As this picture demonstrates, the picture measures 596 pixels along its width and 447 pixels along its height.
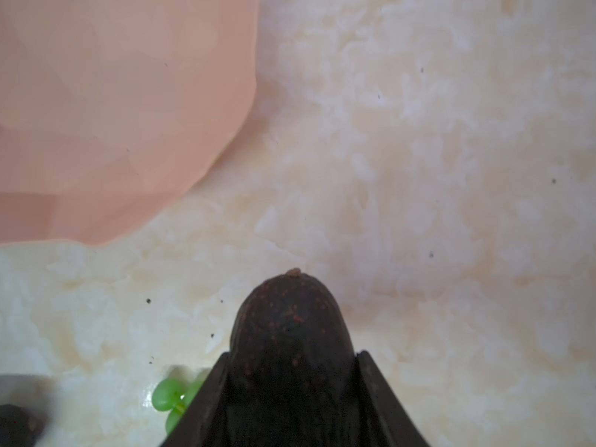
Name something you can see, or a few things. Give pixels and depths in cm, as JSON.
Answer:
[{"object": "avocado", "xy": [287, 329], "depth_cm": 7.7}, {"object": "bowl", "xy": [91, 116], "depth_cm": 20.5}]

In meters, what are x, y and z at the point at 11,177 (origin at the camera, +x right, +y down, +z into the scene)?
(-0.203, -0.031, 0.172)

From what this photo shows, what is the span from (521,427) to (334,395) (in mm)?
203

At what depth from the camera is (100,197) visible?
17.6 centimetres

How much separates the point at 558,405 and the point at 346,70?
0.932 ft

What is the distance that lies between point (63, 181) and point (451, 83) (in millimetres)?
316

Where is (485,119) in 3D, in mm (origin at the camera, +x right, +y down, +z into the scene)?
(152, -79, 208)

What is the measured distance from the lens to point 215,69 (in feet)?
0.63

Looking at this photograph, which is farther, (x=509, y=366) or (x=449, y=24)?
(x=449, y=24)

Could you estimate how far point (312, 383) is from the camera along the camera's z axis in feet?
0.24

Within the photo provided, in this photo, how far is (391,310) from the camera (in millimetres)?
192

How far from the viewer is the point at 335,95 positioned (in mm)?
212

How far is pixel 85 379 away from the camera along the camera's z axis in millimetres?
188

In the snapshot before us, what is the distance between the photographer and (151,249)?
0.20 metres

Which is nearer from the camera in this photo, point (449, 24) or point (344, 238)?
point (344, 238)

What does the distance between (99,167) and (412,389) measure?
286 millimetres

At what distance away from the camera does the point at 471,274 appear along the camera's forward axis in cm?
19.4
